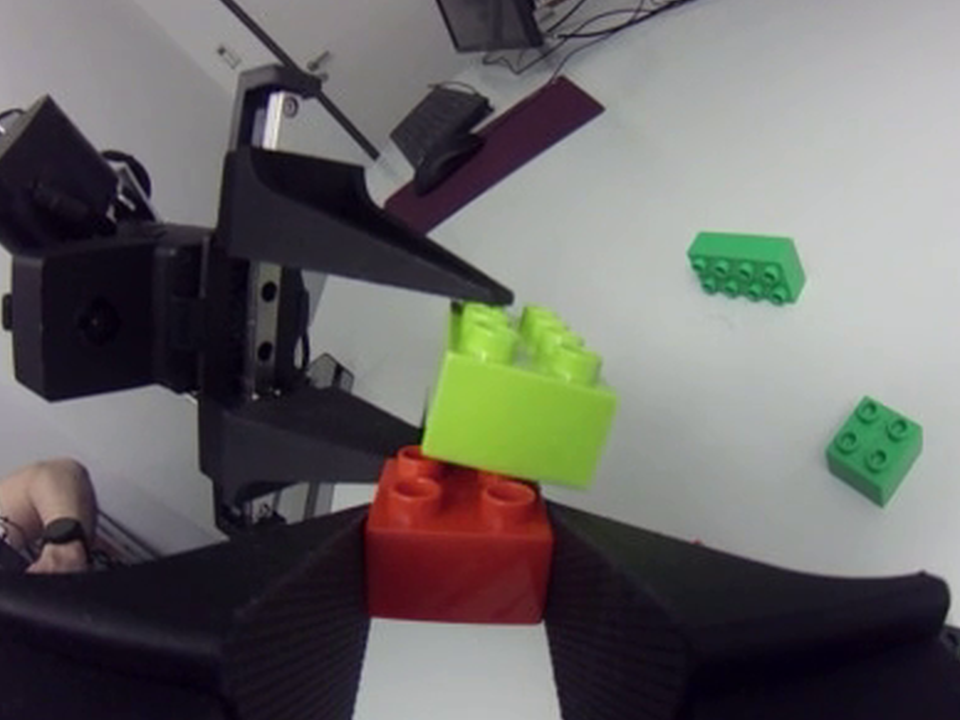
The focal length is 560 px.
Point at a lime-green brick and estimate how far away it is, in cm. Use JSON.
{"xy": [523, 407], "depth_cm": 9.4}
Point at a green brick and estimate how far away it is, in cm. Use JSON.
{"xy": [874, 446], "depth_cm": 17.2}
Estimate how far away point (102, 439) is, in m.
1.182
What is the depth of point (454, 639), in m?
0.273
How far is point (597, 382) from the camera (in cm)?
9.9
